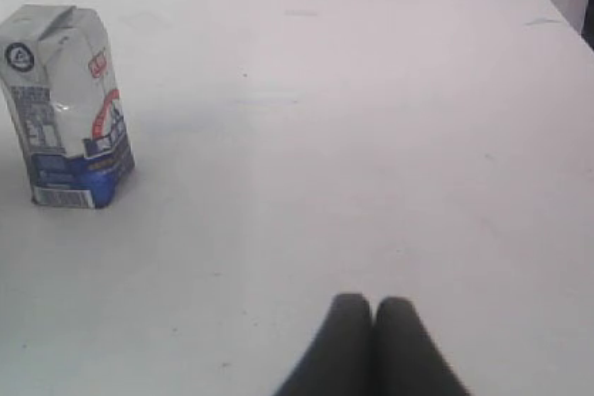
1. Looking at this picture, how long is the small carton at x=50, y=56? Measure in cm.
11.2cm, roughly.
